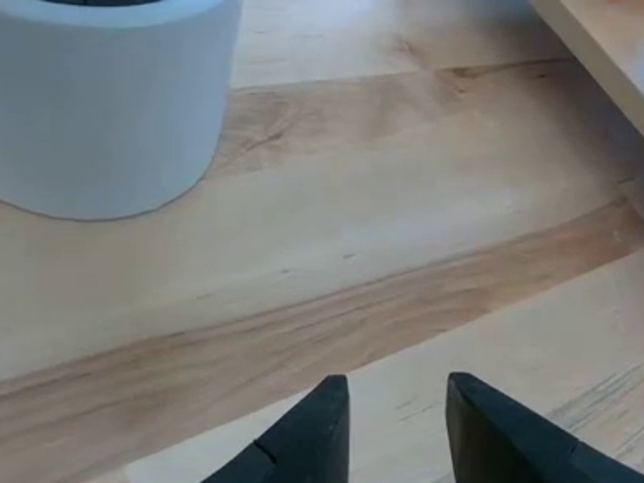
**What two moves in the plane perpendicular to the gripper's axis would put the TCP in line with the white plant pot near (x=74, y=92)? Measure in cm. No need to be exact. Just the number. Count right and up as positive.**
-8, 6

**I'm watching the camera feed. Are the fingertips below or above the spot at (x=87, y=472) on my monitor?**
above

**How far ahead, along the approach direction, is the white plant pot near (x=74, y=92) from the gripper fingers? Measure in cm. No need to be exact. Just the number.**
4

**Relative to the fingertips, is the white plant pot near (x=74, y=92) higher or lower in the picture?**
higher

